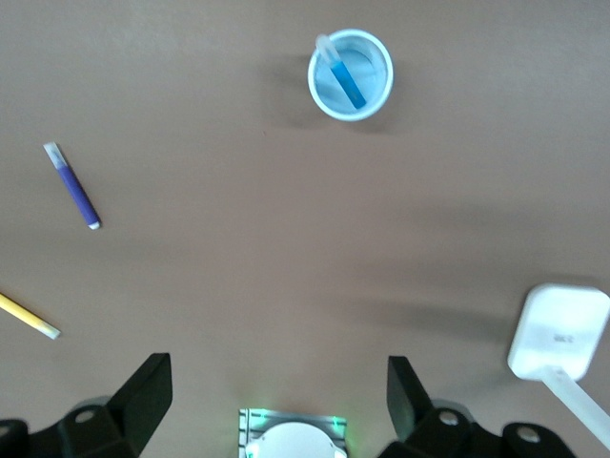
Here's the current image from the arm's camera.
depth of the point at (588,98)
I'd estimate 47.7 cm.

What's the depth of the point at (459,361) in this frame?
Approximately 61.2 cm.

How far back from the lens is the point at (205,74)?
That's 48.8 cm.

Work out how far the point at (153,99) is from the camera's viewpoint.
About 50.2 cm.

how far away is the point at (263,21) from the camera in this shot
46.5 cm.

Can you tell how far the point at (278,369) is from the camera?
63.4 cm from the camera.

